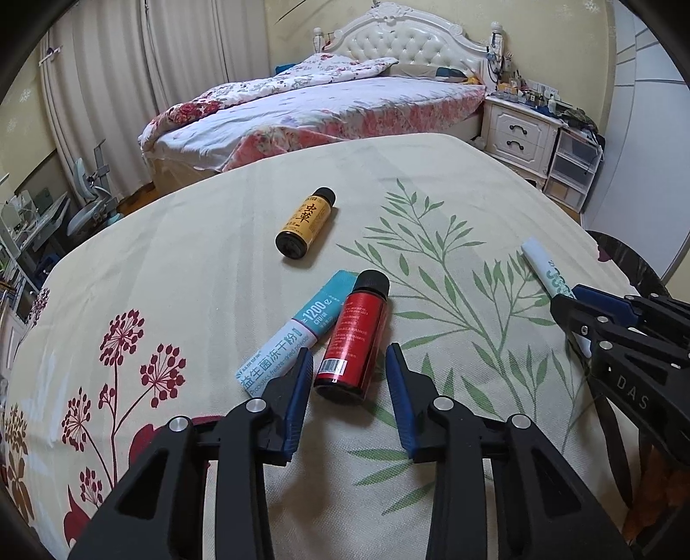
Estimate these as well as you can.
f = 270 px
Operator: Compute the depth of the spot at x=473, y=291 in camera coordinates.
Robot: roughly 15.6 cm
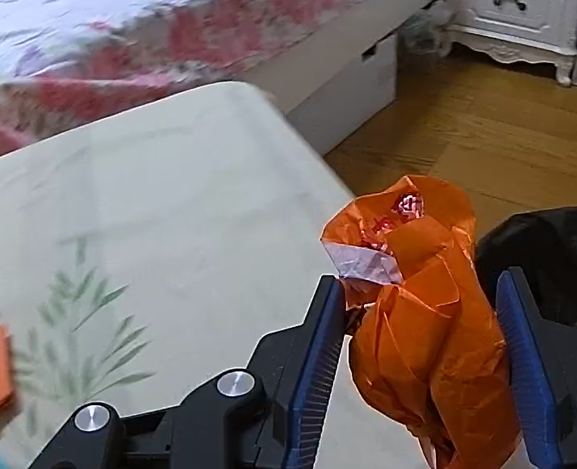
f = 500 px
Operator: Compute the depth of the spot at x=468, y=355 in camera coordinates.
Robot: roughly 10.0 cm
